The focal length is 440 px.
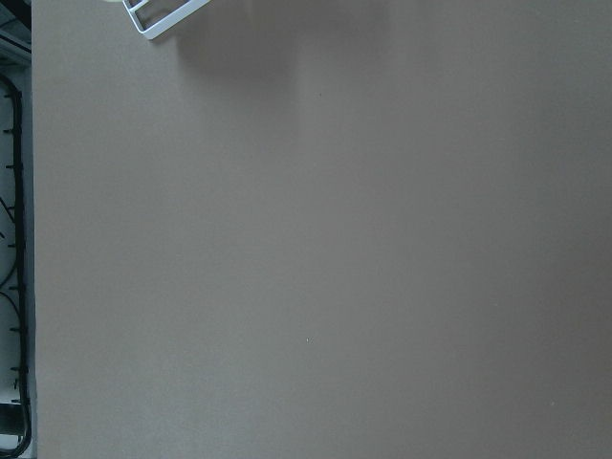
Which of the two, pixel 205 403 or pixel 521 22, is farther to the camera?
pixel 205 403

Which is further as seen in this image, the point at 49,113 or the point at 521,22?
the point at 49,113

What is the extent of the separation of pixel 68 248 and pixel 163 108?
16.1cm

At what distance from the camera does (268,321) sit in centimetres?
39.5

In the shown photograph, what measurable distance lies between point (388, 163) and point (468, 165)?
0.212 feet

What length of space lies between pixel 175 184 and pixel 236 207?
0.204 ft

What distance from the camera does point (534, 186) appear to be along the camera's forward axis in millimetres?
360

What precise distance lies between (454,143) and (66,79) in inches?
14.27

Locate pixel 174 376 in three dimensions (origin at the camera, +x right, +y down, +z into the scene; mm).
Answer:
(-121, 133, 409)

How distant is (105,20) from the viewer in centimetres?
41.5

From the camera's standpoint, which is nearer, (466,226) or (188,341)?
(466,226)

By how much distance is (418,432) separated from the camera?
0.38 meters

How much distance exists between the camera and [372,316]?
1.250ft

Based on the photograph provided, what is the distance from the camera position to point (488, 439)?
1.205ft

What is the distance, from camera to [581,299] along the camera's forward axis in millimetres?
355

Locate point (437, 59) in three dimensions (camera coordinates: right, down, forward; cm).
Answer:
(10.9, -14.4, 37.1)

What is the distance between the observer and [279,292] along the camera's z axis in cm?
39.3

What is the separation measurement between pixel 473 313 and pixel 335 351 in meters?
0.12

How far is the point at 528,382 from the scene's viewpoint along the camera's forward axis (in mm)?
362

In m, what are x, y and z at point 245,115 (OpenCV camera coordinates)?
(-0.055, -0.104, 0.397)

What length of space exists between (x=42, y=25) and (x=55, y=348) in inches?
12.27
